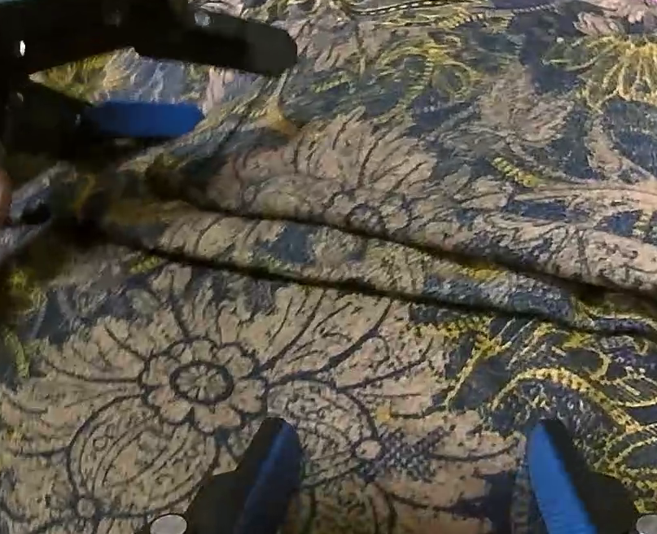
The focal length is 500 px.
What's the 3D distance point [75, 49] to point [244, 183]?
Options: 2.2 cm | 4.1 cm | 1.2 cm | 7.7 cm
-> 7.7 cm
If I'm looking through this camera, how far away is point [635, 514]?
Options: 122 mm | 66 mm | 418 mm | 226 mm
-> 66 mm
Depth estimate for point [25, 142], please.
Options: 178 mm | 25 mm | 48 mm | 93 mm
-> 178 mm
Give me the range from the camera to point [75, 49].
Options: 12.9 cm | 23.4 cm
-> 12.9 cm
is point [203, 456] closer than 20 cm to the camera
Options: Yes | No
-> Yes
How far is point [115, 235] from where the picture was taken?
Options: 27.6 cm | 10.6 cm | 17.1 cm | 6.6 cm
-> 17.1 cm
